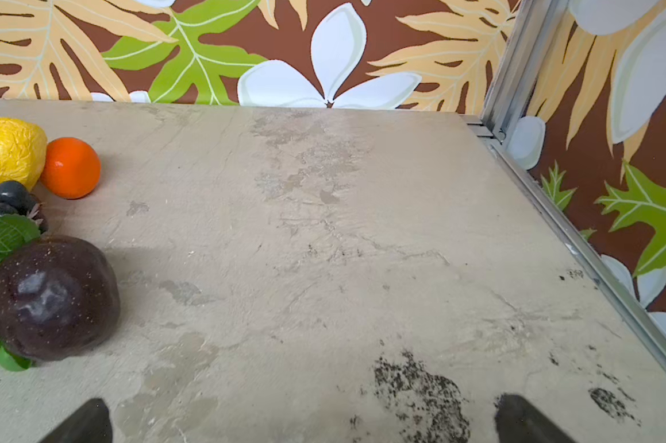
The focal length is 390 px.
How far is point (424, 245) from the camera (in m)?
0.296
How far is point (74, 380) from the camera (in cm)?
20.3
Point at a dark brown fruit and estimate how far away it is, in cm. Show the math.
Pixel: (51, 295)
Endpoints: (24, 245), (78, 352)
Size in the image = √((78 − 24)² + (352 − 245)²) = 120 px
Actual size ≈ 5.6 cm
Depth = focal length × actual size ÷ size in the image = 390 × 5.6 ÷ 120 = 18.2 cm
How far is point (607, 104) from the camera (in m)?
0.368
